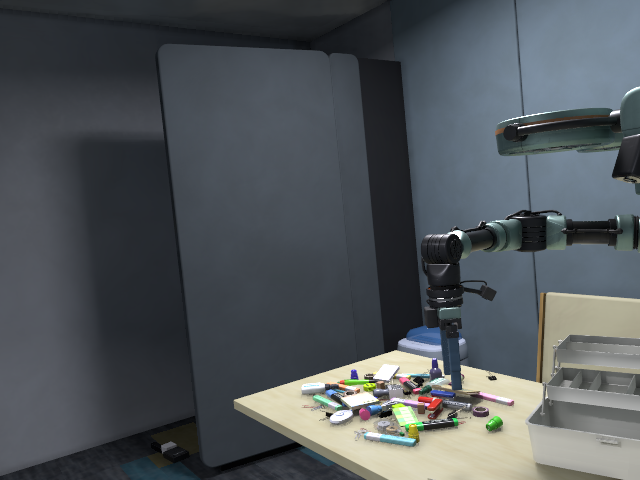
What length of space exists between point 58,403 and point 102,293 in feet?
2.149

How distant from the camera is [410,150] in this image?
3.407 metres

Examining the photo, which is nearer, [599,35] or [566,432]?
[566,432]

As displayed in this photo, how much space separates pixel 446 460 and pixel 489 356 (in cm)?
211.1

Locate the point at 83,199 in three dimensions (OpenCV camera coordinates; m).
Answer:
(-1.375, -0.235, 3.247)

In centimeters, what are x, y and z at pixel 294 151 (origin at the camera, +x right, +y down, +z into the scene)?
(-13.3, -46.1, 290.9)

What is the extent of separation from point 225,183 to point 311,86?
71.0cm

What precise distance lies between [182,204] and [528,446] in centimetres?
194.6

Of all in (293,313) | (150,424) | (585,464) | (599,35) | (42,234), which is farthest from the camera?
(150,424)

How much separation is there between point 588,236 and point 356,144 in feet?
6.708

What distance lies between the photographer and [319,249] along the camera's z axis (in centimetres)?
298.1

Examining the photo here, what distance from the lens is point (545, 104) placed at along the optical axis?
2650 millimetres

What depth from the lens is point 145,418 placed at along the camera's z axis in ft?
11.307

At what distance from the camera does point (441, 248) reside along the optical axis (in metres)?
1.018

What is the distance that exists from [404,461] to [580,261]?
6.035 ft

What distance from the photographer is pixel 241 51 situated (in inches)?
109.13

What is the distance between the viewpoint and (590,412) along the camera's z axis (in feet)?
3.699

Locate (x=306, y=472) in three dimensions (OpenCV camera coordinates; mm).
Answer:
(-65, 1125, 2704)

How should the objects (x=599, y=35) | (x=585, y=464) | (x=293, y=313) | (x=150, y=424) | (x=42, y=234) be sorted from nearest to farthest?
(x=585, y=464)
(x=599, y=35)
(x=293, y=313)
(x=42, y=234)
(x=150, y=424)

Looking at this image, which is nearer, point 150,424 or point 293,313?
point 293,313

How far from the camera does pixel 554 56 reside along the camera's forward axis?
8.486 ft

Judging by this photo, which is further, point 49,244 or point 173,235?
point 173,235

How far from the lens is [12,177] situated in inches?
119.65
